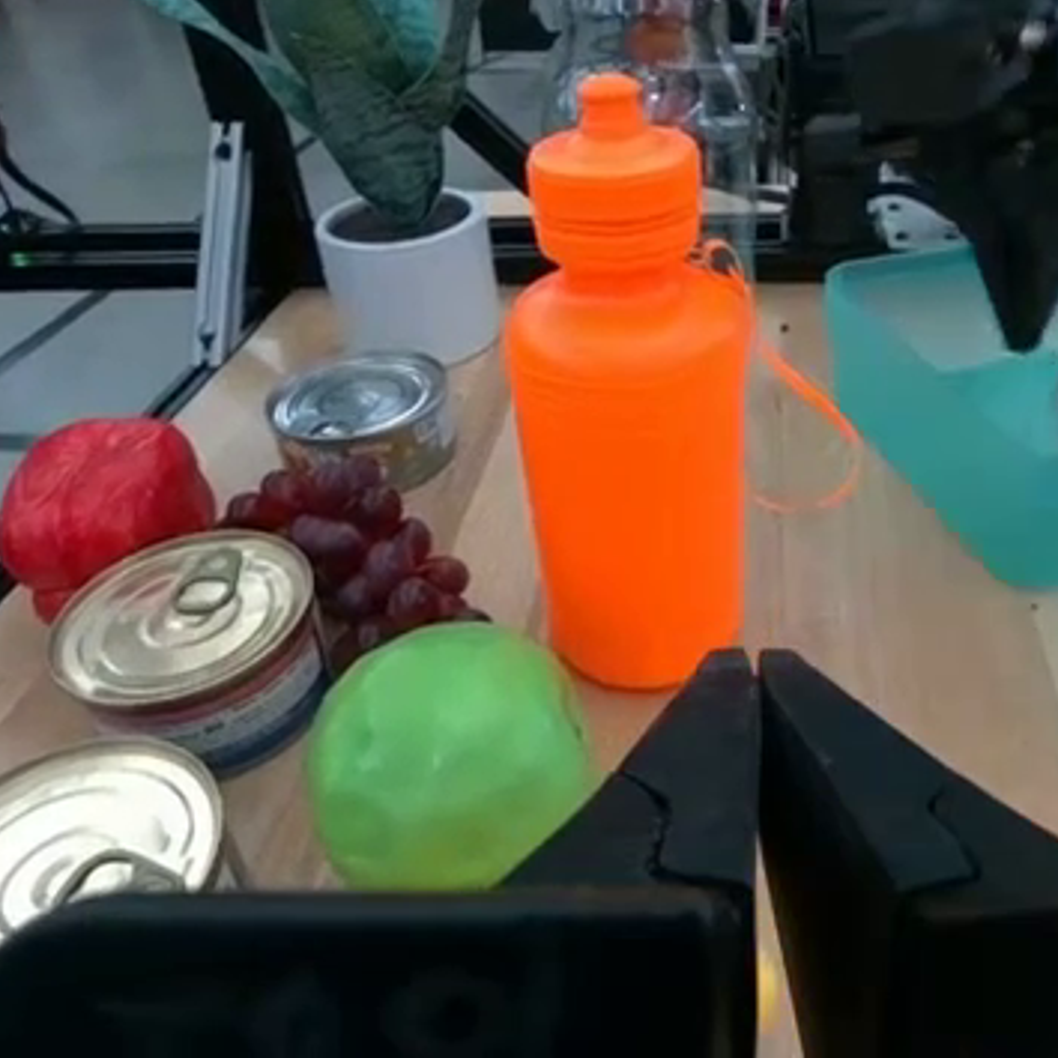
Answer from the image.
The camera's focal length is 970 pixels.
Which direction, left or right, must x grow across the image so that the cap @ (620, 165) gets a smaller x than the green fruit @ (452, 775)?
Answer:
Left.
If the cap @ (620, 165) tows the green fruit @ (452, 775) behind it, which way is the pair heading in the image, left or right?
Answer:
Right.
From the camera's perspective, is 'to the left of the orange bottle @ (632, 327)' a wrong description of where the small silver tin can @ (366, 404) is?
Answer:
No.
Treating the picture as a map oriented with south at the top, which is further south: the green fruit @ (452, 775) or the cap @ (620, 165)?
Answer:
The cap.
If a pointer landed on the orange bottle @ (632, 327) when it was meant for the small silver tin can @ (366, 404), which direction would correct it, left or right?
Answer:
Left.
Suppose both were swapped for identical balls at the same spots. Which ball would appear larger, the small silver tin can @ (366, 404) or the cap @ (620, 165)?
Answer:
The cap.
